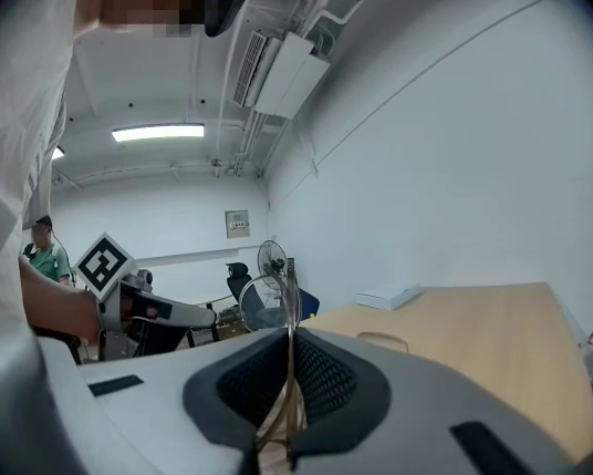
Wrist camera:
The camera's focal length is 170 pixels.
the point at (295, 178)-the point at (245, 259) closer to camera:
The point at (295, 178).
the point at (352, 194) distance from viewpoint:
4.8 feet.
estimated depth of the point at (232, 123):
7.1 feet.
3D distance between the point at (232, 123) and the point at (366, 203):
7.4 feet.
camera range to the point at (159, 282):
8.0 feet.
